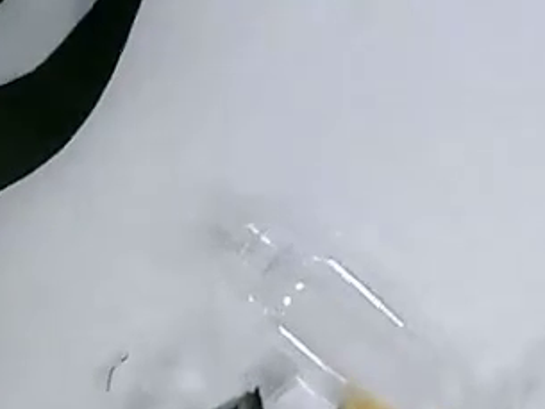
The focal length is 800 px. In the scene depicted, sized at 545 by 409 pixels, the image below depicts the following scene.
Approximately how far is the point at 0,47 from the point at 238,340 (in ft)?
0.450

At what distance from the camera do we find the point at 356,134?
318 mm

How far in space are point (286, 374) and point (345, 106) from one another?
10.8 cm

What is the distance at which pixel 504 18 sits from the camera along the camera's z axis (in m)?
0.340

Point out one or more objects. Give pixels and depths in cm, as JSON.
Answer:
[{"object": "bottles", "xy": [331, 302], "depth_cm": 30.0}]

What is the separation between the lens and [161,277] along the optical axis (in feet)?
0.967

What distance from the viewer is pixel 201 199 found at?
0.304m

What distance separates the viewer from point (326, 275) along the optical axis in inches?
11.90

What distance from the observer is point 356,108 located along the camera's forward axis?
12.64 inches

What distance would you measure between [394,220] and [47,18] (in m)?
0.150

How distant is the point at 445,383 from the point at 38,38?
198 mm

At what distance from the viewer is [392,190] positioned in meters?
0.314

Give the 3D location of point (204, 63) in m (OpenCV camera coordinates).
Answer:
(-0.026, -0.054, 0.318)

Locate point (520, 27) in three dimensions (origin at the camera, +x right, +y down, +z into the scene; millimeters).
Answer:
(105, -74, 339)

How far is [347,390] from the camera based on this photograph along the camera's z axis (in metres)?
0.292
